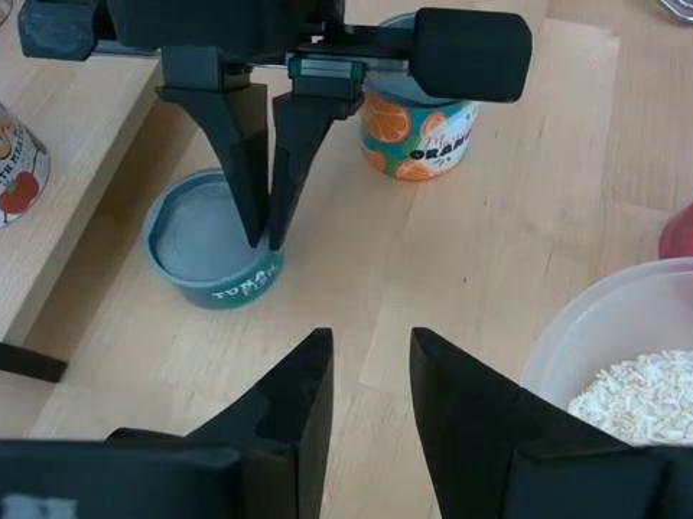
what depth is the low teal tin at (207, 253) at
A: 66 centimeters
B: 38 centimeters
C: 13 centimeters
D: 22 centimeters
D: 22 centimeters
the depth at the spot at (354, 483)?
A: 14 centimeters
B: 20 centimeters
B: 20 centimeters
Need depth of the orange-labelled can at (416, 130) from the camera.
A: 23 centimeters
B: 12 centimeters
A: 23 centimeters
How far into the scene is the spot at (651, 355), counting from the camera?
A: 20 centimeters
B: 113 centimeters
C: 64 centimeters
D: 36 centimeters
A: 20 centimeters
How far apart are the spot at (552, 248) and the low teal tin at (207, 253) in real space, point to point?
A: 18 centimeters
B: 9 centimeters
A: 18 centimeters
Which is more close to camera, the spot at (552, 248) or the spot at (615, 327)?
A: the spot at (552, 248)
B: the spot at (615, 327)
B: the spot at (615, 327)
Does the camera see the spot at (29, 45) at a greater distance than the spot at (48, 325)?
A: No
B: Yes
A: No
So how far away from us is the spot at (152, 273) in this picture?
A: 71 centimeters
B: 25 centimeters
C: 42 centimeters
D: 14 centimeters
B: 25 centimeters
